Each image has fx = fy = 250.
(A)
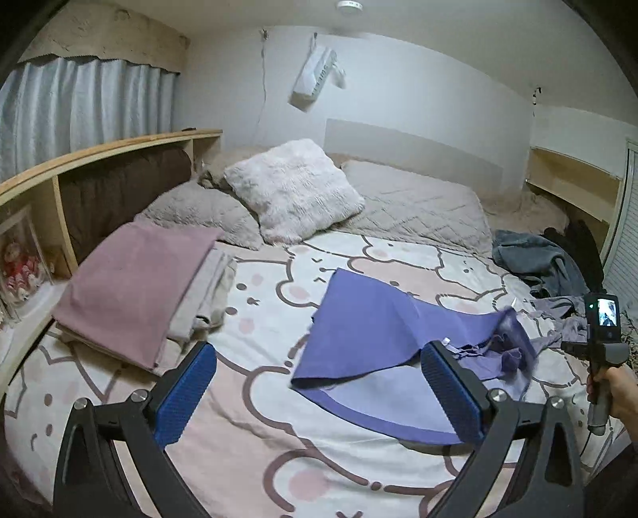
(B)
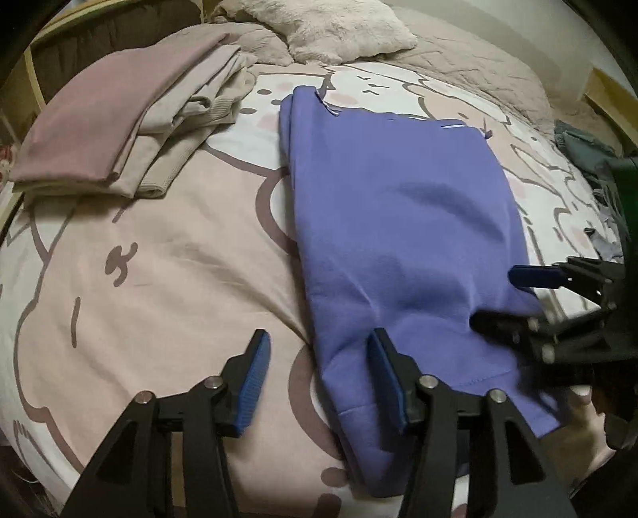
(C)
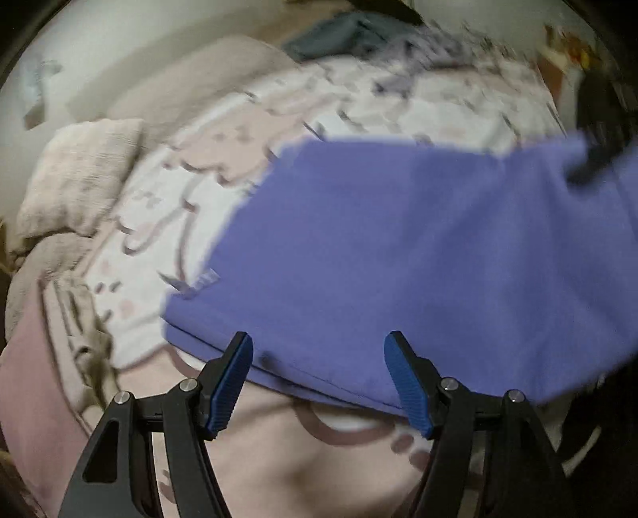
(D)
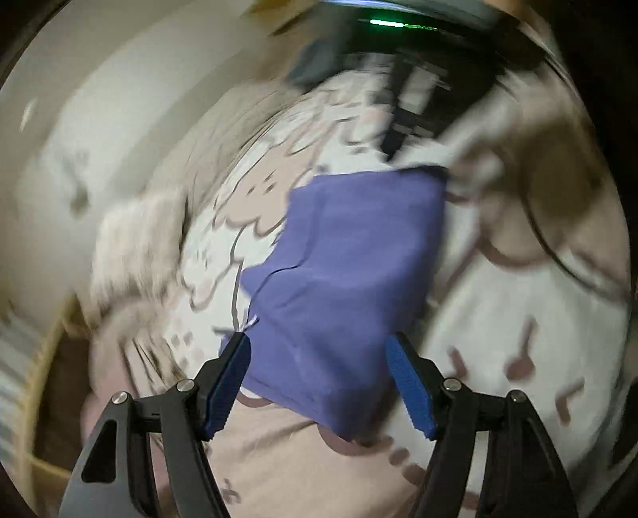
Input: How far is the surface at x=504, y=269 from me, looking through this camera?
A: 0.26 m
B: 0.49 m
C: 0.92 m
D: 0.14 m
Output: D
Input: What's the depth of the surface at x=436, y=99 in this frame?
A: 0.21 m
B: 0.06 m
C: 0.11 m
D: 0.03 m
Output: C
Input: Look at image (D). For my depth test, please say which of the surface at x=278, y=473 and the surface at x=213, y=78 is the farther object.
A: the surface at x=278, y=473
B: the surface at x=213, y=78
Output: B
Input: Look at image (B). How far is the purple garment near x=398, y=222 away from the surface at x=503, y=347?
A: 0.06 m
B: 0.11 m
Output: B
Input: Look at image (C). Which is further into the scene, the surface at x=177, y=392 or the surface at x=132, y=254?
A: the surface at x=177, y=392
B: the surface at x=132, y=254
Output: B
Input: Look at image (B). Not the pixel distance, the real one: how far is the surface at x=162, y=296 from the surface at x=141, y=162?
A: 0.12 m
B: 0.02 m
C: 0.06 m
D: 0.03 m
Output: A
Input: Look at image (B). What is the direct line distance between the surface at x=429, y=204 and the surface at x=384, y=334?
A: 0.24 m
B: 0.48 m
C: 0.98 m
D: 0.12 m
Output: D
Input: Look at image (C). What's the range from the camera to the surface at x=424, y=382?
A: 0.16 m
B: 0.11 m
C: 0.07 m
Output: C
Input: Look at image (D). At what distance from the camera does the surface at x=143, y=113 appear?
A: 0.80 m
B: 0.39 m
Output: A
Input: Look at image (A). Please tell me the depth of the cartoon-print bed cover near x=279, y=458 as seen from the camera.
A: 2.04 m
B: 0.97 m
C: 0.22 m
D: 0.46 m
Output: C
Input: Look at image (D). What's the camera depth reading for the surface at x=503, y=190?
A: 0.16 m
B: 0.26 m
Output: A
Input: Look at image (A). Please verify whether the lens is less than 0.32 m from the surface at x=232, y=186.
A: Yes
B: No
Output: B
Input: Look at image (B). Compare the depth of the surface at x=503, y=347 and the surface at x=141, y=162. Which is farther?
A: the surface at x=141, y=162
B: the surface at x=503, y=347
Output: A
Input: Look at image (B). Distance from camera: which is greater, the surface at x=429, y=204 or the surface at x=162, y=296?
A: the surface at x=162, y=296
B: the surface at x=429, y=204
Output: B
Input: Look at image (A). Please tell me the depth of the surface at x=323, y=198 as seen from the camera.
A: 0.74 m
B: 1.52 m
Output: A
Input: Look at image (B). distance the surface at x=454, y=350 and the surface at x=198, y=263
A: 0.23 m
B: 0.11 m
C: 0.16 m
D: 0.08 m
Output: C
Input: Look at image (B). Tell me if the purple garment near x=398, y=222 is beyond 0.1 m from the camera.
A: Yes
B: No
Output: A
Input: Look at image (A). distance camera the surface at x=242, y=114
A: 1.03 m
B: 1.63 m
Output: A
